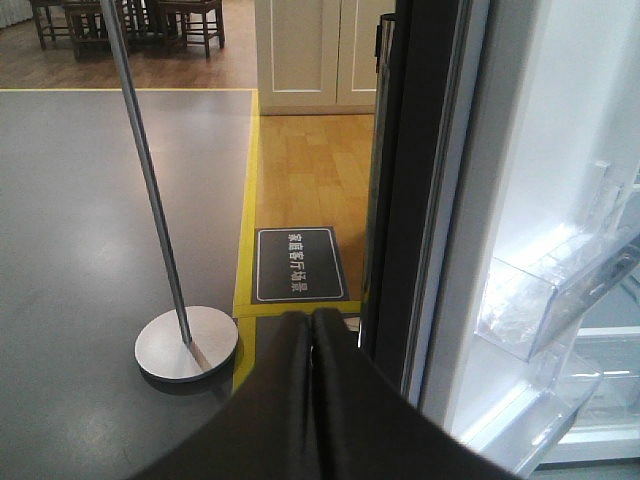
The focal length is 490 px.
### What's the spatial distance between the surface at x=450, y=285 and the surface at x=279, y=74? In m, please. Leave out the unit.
2.82

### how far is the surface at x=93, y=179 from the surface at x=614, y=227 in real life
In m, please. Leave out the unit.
2.26

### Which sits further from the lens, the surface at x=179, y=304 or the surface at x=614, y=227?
surface at x=179, y=304

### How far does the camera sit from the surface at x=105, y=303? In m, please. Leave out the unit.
1.59

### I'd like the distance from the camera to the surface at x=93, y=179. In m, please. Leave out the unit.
2.36

